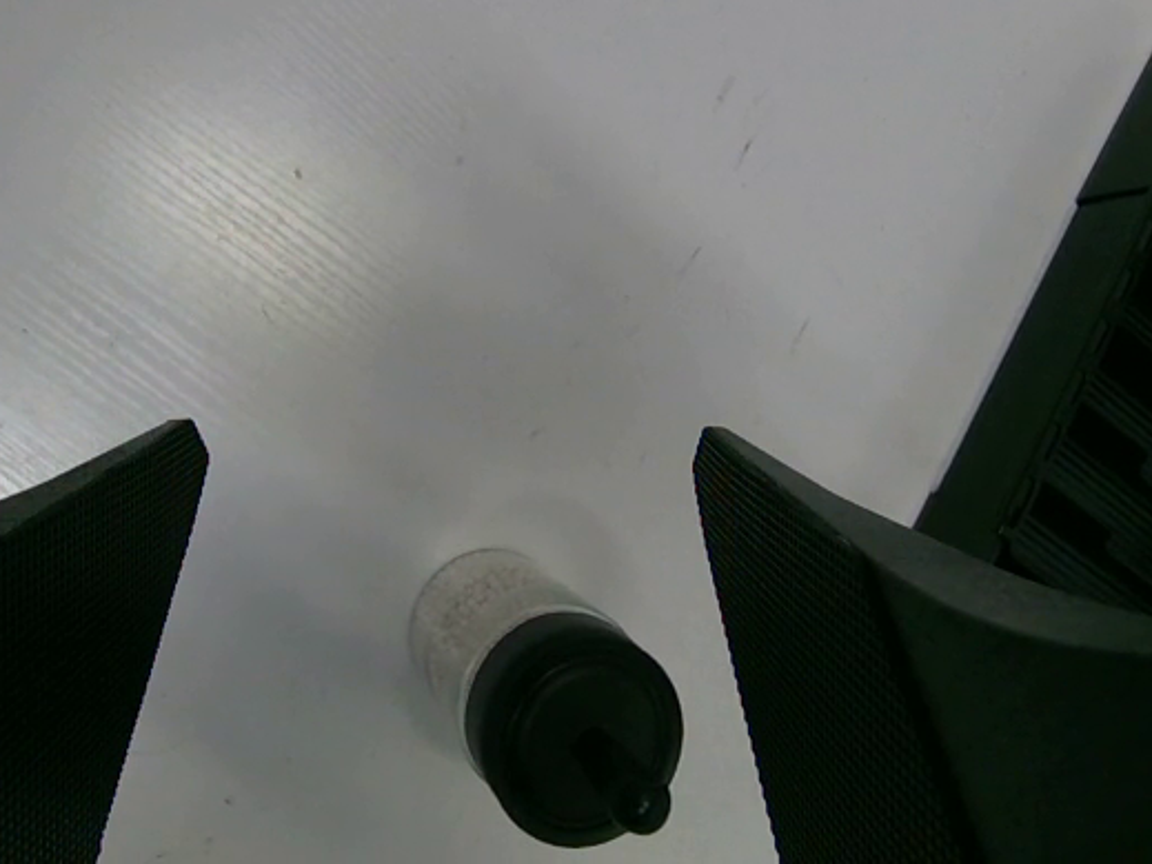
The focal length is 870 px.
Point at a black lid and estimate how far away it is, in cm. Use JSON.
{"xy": [573, 709], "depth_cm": 24.5}
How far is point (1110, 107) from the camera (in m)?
0.441
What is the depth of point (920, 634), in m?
0.073
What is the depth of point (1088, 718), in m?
0.053
